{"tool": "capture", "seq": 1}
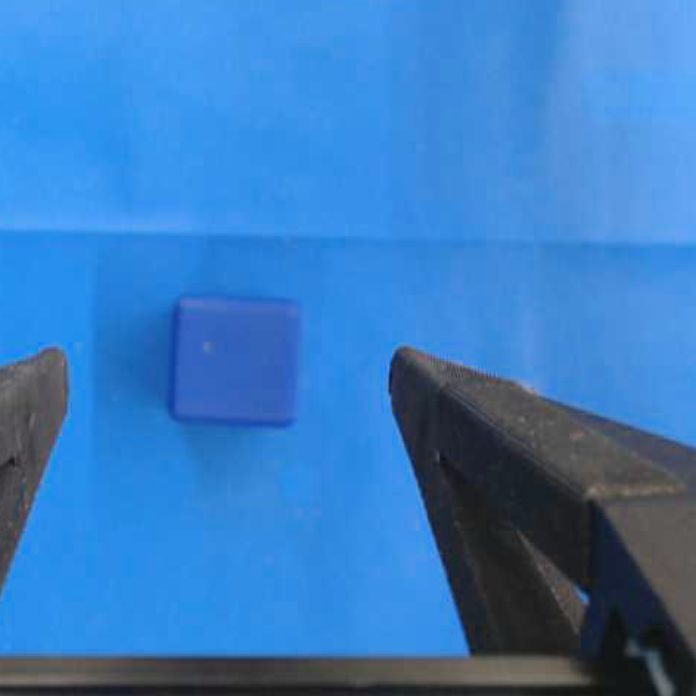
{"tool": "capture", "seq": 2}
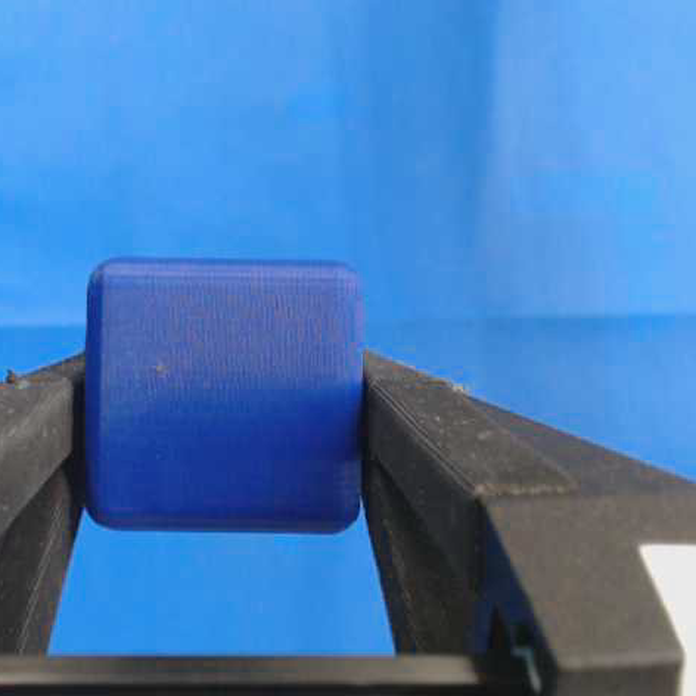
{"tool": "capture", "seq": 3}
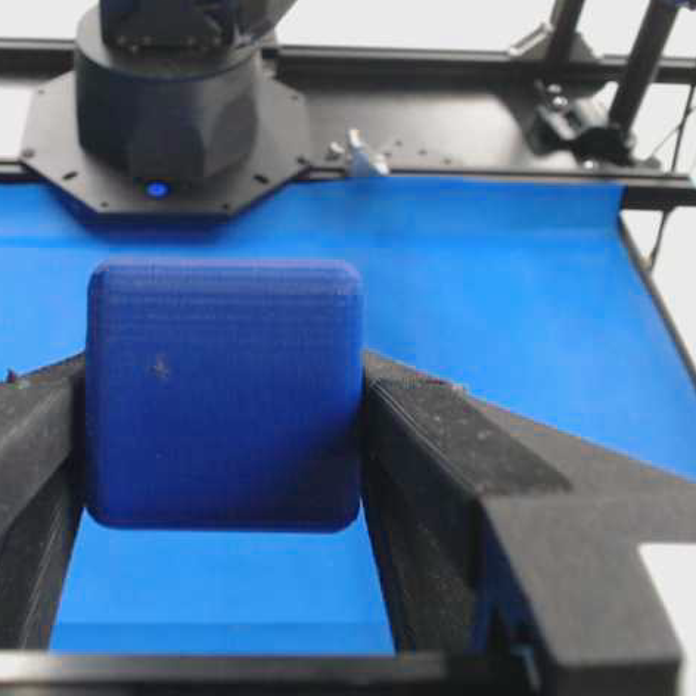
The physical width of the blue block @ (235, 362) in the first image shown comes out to 40 mm.
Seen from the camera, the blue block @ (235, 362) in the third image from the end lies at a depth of 290 mm.
